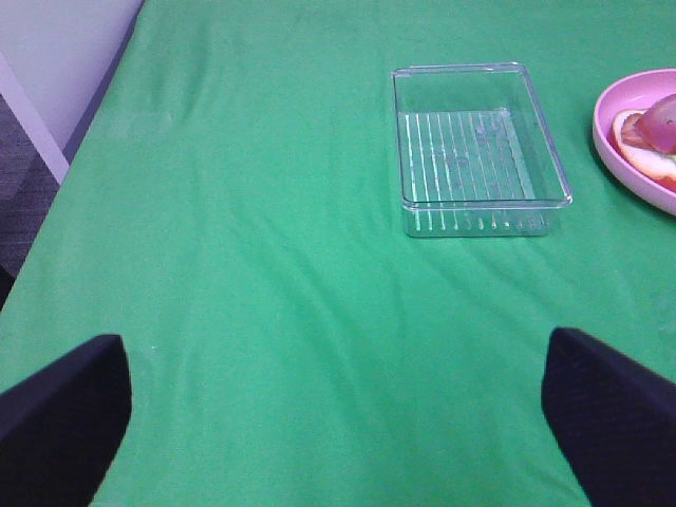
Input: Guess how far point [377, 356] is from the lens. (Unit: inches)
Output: 15.1 in
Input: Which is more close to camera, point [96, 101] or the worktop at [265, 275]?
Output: the worktop at [265, 275]
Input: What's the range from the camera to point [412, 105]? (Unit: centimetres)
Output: 56.2 cm
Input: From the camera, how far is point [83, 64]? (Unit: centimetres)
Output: 63.0 cm
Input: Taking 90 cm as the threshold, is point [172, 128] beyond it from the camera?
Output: no
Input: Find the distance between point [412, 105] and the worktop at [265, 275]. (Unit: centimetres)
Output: 25.6 cm
